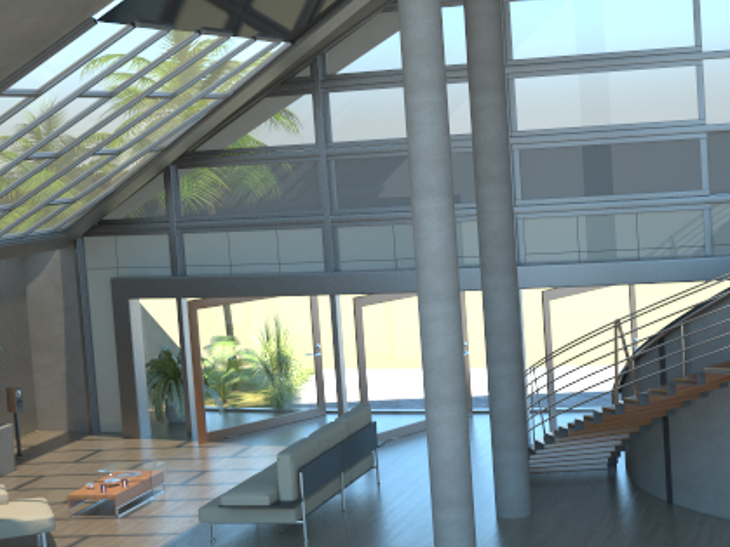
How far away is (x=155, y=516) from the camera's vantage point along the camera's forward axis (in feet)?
56.6

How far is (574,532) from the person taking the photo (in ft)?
49.8

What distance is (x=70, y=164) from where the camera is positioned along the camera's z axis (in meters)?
18.6

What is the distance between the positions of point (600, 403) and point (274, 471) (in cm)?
501

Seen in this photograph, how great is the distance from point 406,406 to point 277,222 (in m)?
3.03

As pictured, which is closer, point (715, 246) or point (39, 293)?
point (715, 246)

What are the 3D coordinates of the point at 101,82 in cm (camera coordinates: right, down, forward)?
(-271, -197, 1616)

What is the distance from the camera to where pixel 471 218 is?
1986cm

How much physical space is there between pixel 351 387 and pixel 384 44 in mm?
6797

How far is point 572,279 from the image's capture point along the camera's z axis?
63.1 feet

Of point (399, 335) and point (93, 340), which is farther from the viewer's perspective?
point (93, 340)

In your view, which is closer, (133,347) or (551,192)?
(551,192)

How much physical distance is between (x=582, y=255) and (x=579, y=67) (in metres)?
2.37

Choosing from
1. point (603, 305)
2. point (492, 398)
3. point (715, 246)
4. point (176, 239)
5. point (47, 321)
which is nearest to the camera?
point (492, 398)

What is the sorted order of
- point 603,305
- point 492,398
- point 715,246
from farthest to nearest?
point 603,305
point 715,246
point 492,398

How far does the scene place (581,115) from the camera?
19287mm

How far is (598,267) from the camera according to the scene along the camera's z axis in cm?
1914

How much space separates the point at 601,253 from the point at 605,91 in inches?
80.2

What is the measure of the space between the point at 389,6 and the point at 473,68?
4.60 meters

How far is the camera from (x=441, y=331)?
44.4ft

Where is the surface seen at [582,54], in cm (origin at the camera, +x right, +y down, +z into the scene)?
(273, -274, 1919)

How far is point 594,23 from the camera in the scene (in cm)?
1913

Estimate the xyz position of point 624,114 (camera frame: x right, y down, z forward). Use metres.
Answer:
(3.24, -1.99, 19.14)
